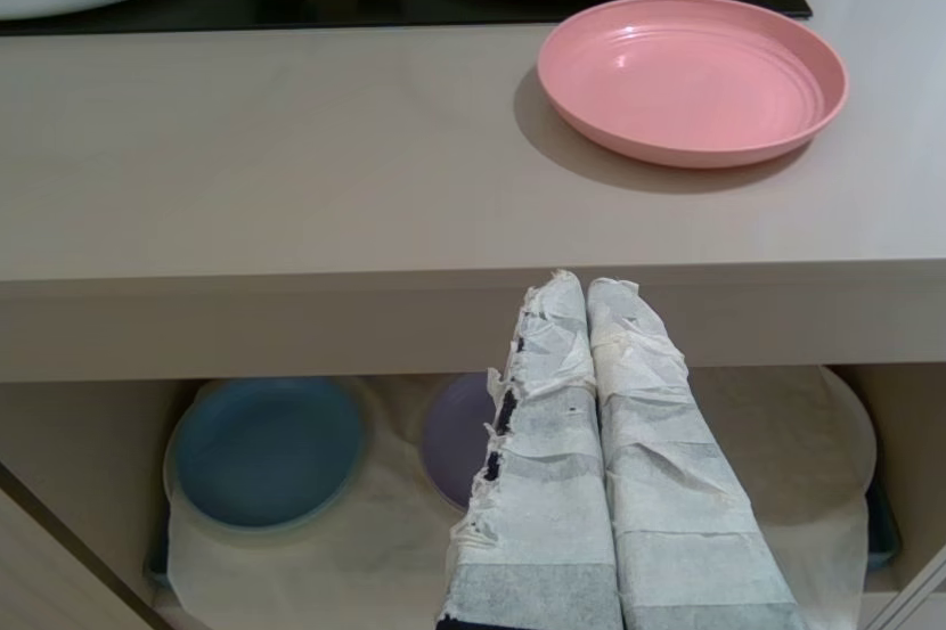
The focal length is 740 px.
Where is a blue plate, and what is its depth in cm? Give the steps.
Pixel: (271, 432)
Opposite edges: (172, 453), (360, 453)
Span in pixels = 360 - 172 = 188 px
True span ~ 19.9 cm
Depth = focal length * true span / span in pixels = 740 * 19.9 / 188 = 78.3 cm
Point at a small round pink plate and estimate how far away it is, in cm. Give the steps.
Pixel: (691, 79)
Opposite edges: (540, 82), (847, 82)
Span in pixels = 847 - 540 = 307 px
True span ~ 20.3 cm
Depth = focal length * true span / span in pixels = 740 * 20.3 / 307 = 48.9 cm
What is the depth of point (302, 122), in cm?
49.4
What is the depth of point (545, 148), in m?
0.471
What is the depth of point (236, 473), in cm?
80.3
